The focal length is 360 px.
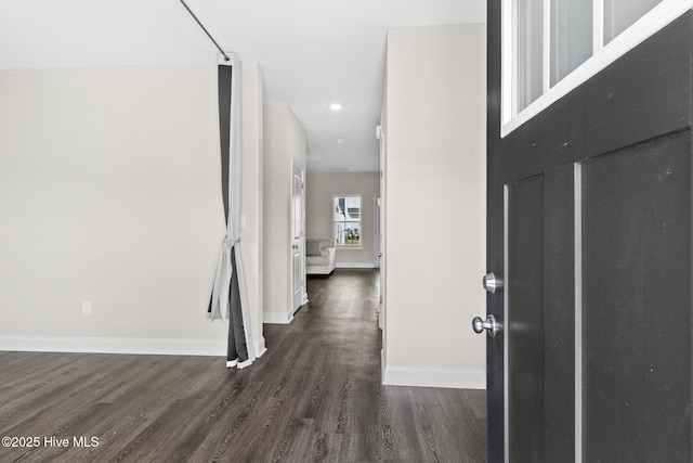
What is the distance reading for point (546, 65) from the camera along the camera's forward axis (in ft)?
2.36

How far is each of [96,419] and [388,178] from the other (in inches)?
92.5

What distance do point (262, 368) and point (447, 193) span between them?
6.41ft

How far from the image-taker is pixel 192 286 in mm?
3219

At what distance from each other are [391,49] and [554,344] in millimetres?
2506

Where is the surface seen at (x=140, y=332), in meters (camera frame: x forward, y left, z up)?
(3.24, 1.84, -0.90)

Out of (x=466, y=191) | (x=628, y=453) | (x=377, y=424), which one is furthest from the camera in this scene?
(x=466, y=191)

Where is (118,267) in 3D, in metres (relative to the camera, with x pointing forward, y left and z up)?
(3.26, 2.04, -0.32)

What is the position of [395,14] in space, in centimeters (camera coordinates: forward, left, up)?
(246, -33, 146)

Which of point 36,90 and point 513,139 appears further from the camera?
point 36,90

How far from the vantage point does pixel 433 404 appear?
2311 mm

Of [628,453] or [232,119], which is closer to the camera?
[628,453]

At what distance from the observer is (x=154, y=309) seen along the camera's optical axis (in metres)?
3.23

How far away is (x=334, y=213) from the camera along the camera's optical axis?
985 centimetres

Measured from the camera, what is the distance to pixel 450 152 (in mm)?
2602

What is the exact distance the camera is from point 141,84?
10.6 ft

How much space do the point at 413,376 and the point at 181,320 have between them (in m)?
2.05

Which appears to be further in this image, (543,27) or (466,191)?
(466,191)

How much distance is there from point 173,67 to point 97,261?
6.08ft

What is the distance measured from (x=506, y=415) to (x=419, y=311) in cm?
177

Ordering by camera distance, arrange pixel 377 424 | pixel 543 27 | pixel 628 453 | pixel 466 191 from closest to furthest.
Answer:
pixel 628 453 < pixel 543 27 < pixel 377 424 < pixel 466 191

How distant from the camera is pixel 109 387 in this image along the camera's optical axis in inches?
99.6

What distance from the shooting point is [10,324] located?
3.29 metres
